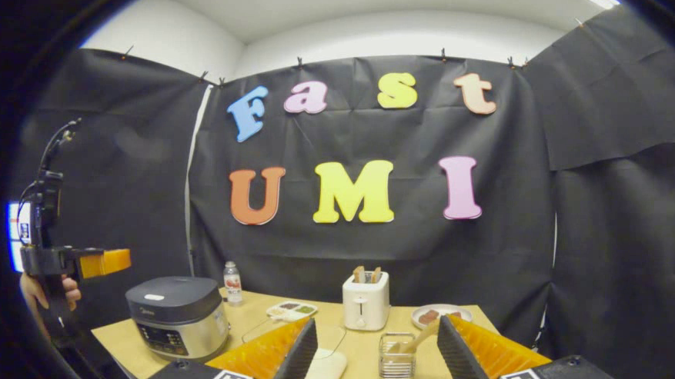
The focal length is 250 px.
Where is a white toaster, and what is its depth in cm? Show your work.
Position in the image: (365, 294)
Endpoints: (342, 300), (389, 300)
Apparent size = 389 − 342 = 47 px
Actual size ≈ 14.0 cm
Distance = focal length × actual size ÷ apparent size = 250 × 14.0 ÷ 47 = 74.5 cm
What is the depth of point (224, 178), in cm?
111.0
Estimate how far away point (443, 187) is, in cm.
100.9
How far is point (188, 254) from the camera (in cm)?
106.2
